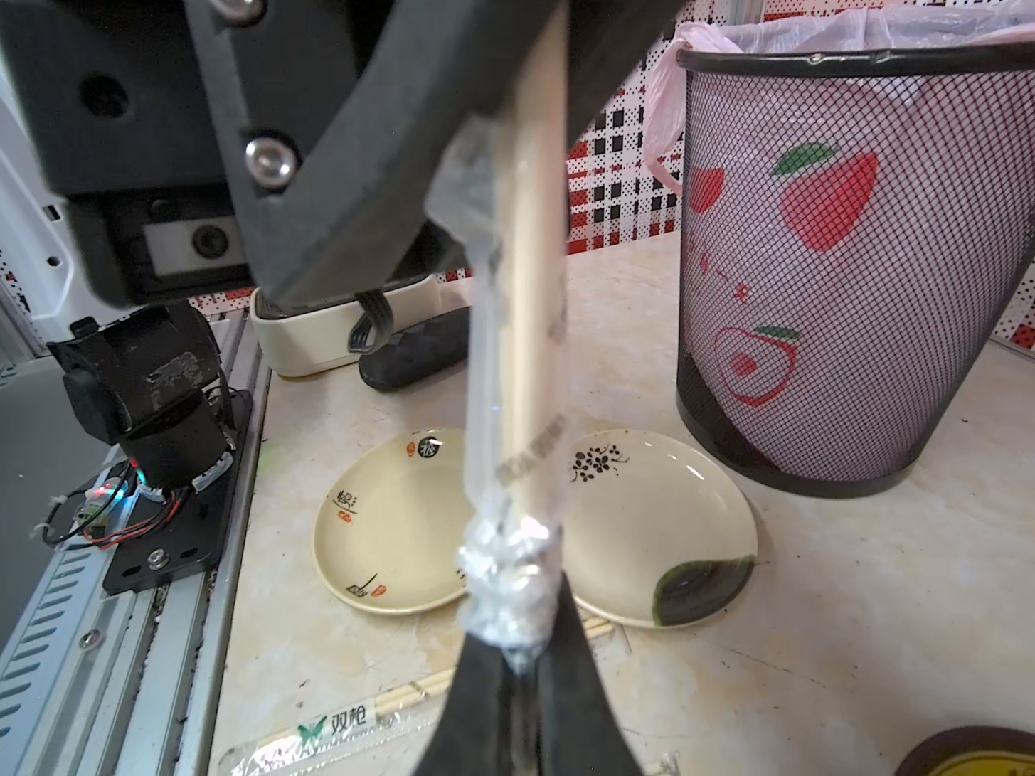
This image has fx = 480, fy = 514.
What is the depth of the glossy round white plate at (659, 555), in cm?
35.2
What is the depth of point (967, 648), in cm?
26.5
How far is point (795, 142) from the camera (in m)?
0.249
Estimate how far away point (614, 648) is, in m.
0.276
